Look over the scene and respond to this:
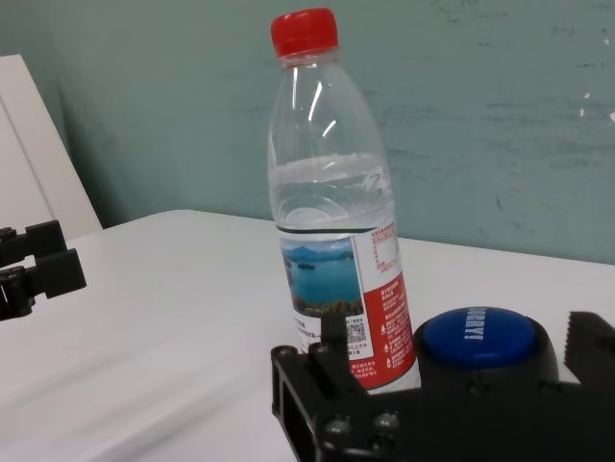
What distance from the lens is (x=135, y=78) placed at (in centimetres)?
97.7

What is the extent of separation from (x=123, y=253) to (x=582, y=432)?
29.32 inches

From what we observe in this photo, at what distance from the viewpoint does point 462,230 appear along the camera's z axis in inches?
23.52

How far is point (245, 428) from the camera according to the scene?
1.154 feet

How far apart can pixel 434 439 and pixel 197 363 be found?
1.190 ft

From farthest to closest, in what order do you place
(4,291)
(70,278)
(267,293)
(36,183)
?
(36,183) > (267,293) > (70,278) > (4,291)

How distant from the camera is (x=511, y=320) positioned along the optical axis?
351 millimetres

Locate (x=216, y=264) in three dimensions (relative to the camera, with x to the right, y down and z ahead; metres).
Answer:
(-0.116, 0.029, 0.674)

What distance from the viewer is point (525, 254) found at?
0.549 meters

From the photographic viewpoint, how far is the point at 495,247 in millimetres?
576

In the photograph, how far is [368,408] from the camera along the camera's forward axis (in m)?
0.112

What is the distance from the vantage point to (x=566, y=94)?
1.577 ft

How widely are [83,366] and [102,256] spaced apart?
0.344m

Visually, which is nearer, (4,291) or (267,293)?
(4,291)

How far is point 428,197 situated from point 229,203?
379mm

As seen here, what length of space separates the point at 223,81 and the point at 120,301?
0.354 metres

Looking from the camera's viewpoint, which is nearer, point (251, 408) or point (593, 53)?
point (251, 408)

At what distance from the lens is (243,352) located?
0.448 m

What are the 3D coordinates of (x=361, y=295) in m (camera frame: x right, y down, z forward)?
(0.023, 0.028, 0.288)

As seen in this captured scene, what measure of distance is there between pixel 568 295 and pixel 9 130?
3.125 feet

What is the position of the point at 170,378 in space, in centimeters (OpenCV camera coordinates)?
(-10.6, 10.2, 42.7)

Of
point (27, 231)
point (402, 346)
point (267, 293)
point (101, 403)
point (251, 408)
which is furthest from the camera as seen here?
point (267, 293)
